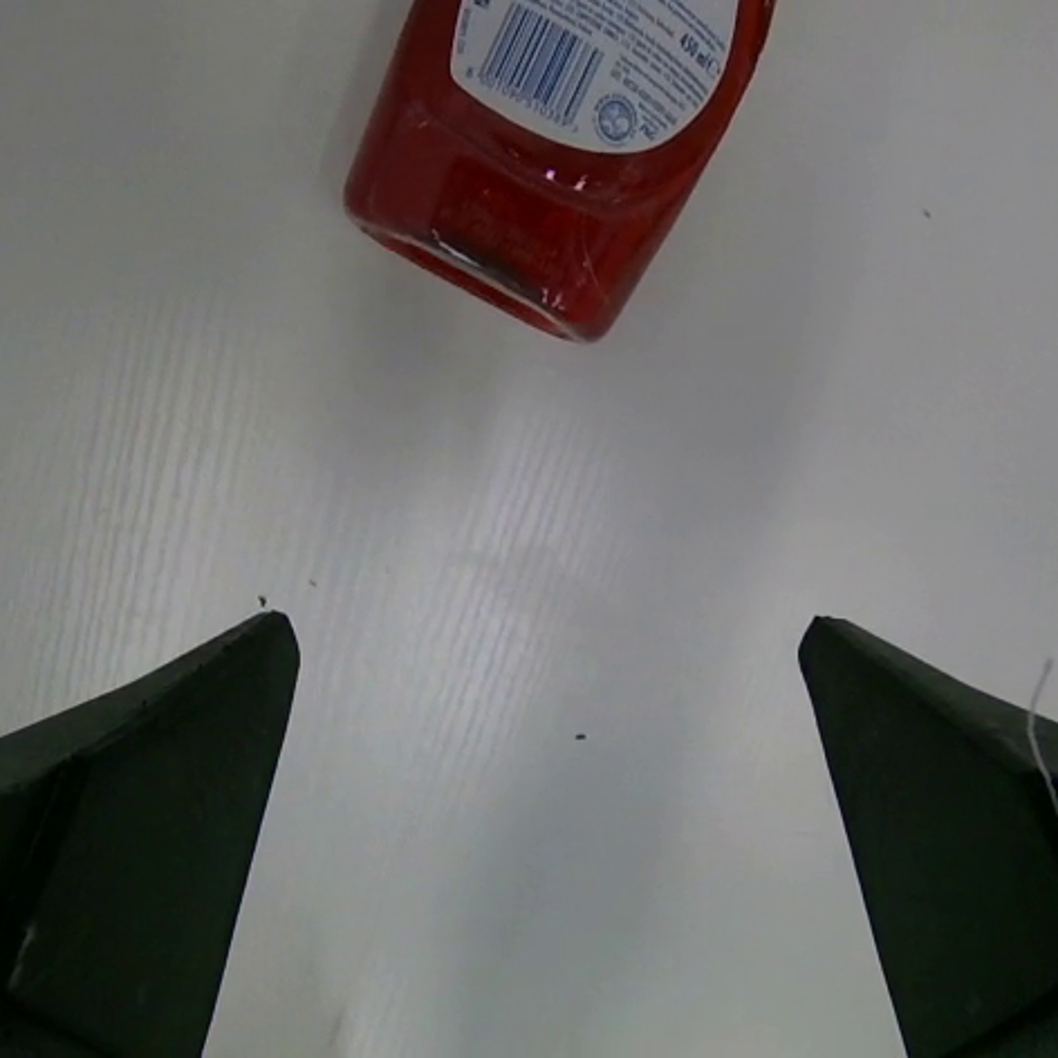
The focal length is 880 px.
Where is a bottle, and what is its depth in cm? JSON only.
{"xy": [552, 115], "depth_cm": 22.4}
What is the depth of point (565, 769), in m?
0.323
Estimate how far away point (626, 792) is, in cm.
33.0
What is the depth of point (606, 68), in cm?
22.6
